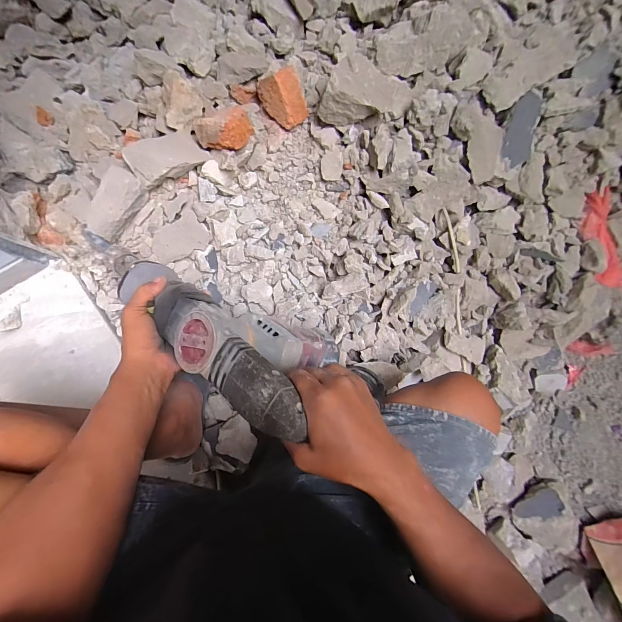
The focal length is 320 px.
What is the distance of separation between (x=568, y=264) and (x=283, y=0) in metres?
0.902

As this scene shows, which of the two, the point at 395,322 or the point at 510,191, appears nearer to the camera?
the point at 395,322

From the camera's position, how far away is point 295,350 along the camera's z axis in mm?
389

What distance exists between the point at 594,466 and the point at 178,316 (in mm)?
973

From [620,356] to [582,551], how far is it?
1.516ft

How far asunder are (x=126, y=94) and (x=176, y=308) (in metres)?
0.602

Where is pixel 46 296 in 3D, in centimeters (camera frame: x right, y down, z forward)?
(-49.3, -2.7, 59.2)

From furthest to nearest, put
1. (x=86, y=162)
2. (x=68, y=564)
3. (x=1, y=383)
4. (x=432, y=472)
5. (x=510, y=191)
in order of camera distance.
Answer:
(x=510, y=191) > (x=86, y=162) > (x=1, y=383) > (x=432, y=472) > (x=68, y=564)

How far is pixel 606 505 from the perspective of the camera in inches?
29.27

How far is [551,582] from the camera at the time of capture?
0.739m

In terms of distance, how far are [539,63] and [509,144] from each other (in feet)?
0.563

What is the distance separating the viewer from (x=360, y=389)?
321mm

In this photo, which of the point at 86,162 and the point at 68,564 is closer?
the point at 68,564

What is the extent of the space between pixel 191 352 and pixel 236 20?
789 millimetres

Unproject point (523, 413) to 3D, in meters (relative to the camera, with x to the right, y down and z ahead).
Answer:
(0.509, 0.246, 0.765)

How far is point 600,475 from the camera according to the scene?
2.466ft

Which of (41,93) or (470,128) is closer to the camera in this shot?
(470,128)

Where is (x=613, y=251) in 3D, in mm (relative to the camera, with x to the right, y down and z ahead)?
(771, -152, 822)

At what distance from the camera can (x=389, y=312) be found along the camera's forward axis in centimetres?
62.8

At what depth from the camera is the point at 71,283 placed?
23.53 inches

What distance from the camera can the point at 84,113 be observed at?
2.103 feet

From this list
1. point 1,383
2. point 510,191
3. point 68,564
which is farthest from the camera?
point 510,191

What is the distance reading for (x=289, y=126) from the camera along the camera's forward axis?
68.5 centimetres
